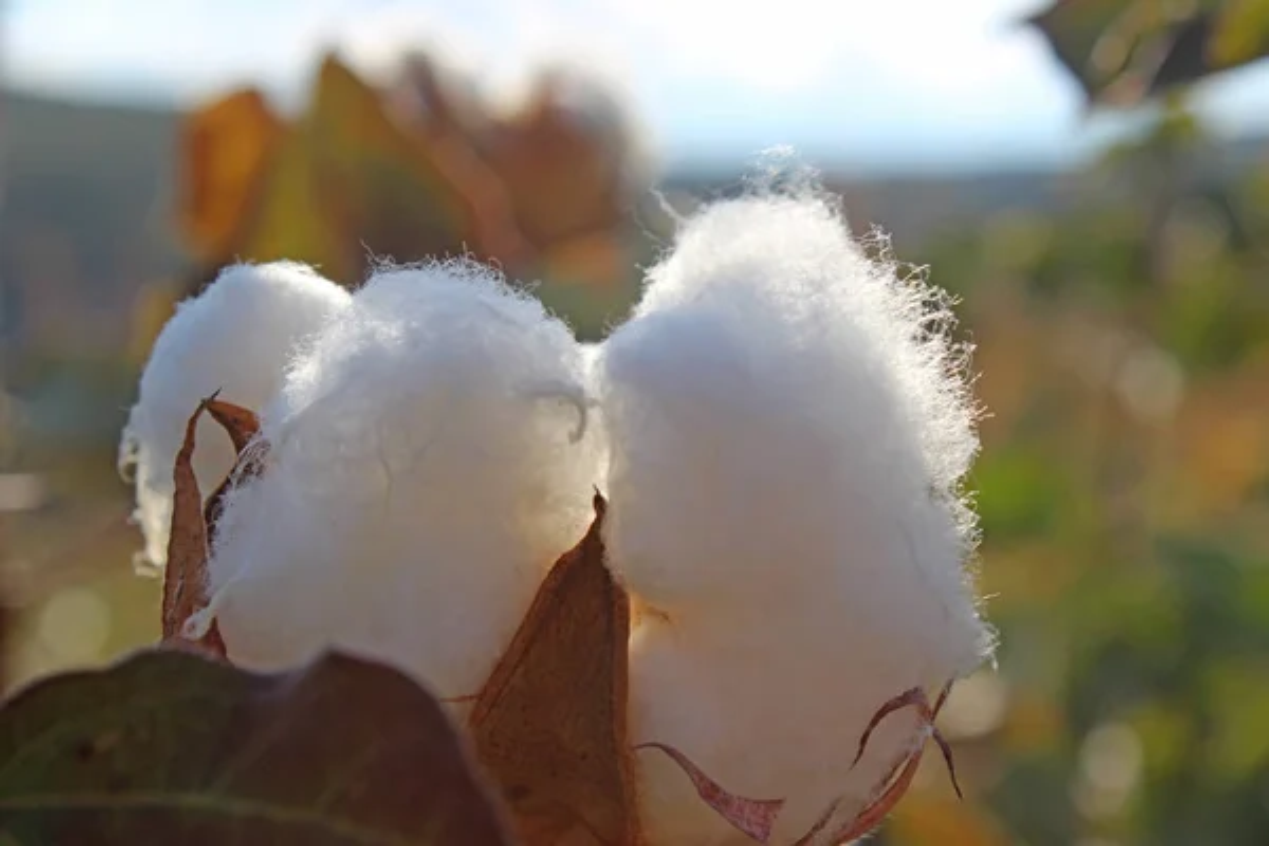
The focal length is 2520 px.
Of the point at column 460, row 654 and the point at column 178, row 713, which sits deeper in the scene?
point at column 460, row 654
camera to the white cotton fiber seen at column 411, row 483 distance pls
I need it in cm. Just the number.
22
Please report the distance between the lens and the point at column 605, row 673. I need it in cm. Just the number.
21
